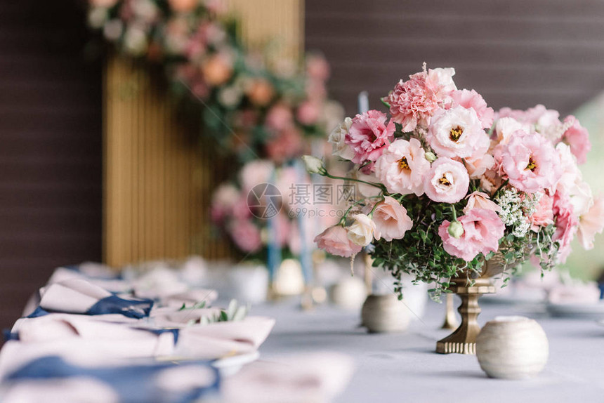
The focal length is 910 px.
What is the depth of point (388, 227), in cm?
115.9
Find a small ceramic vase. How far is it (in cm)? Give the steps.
Position in the image: (512, 347)
Endpoints: (476, 347), (548, 348)
Span in pixels = √((548 − 476)² + (348 − 347)²) = 72 px
Physical span ≈ 8.4 cm
Depth = focal length × physical span / span in pixels = 910 × 8.4 / 72 = 106.2 cm
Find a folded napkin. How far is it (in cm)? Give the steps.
Position in the image: (88, 300)
Endpoints: (40, 295), (151, 307)
Span in pixels = √((151 − 40)² + (307 − 295)²) = 112 px
Physical span ≈ 17.0 cm
Depth = focal length × physical span / span in pixels = 910 × 17.0 / 112 = 138.1 cm
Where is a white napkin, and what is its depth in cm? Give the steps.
Position in the image: (223, 338)
Endpoints: (176, 347), (272, 328)
Span in pixels = √((272 − 176)² + (347 − 328)²) = 98 px
Physical span ≈ 11.9 cm
Depth = focal length × physical span / span in pixels = 910 × 11.9 / 98 = 110.5 cm
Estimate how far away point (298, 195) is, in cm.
156.0
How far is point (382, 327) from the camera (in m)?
1.420
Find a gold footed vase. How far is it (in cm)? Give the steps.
Position in the image: (469, 309)
Endpoints: (453, 352), (493, 258)
Span in pixels = √((493 − 453)² + (352 − 258)²) = 102 px
Physical span ≈ 14.0 cm
Depth = focal length × physical span / span in pixels = 910 × 14.0 / 102 = 124.9 cm
